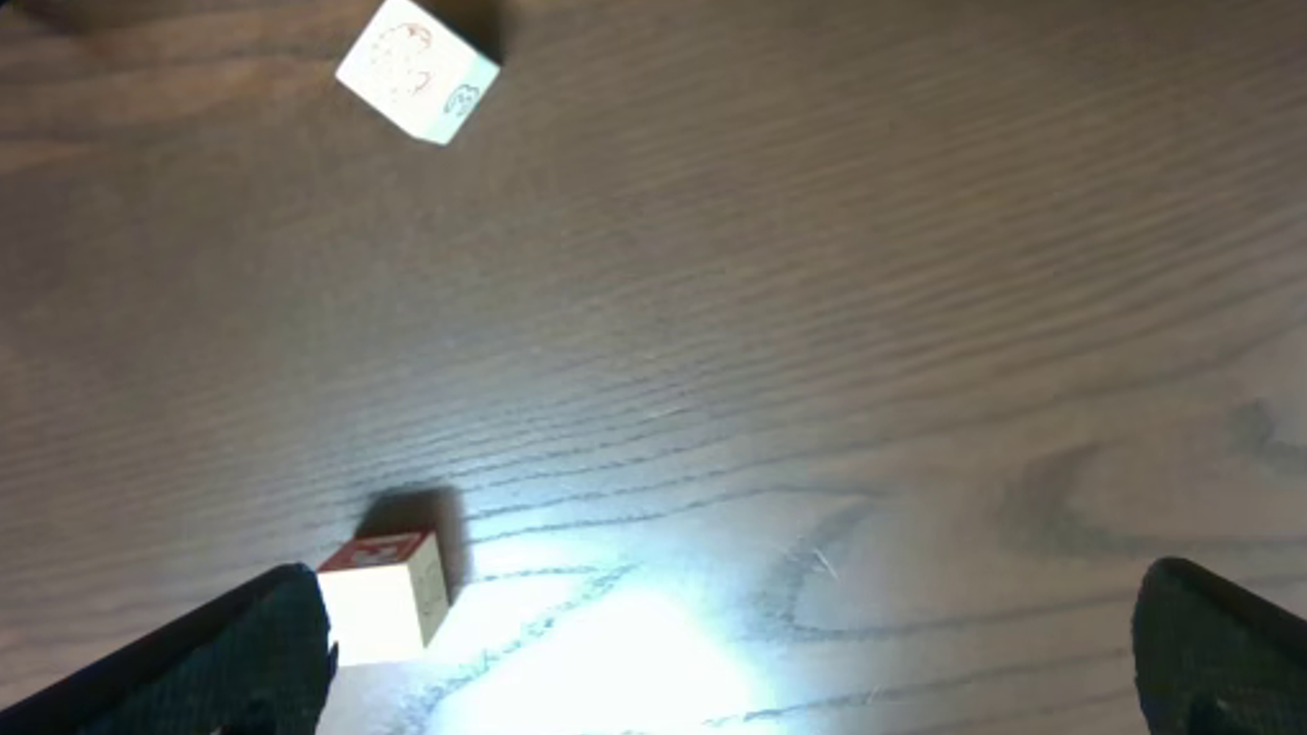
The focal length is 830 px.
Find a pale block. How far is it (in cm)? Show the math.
Location: (413, 70)
Endpoints: (385, 113), (448, 29)
Apparent span = sqrt((448 - 385)^2 + (113 - 29)^2) = 105 px
Real span: about 3.0 cm
Depth = focal length * real span / apparent span = 830 * 3.0 / 105 = 23.7 cm
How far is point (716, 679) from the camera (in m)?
0.288
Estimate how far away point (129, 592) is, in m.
0.284
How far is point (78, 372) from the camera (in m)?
0.276
